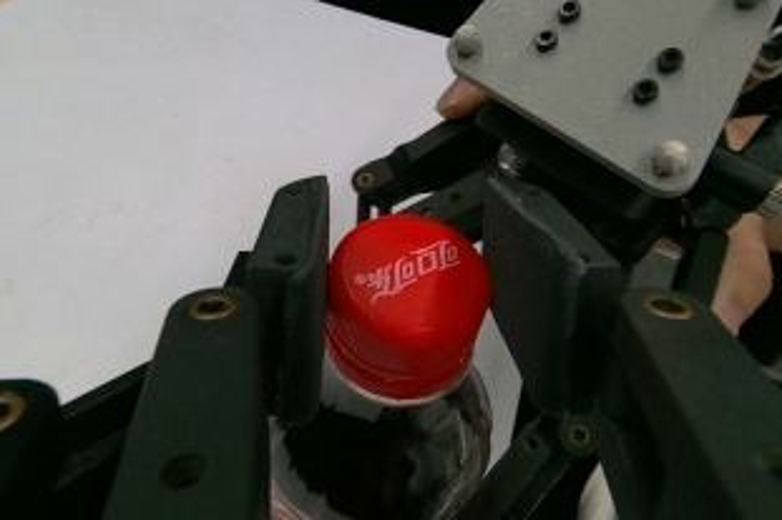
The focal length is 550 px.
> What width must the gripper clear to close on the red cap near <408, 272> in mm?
Roughly 28 millimeters.
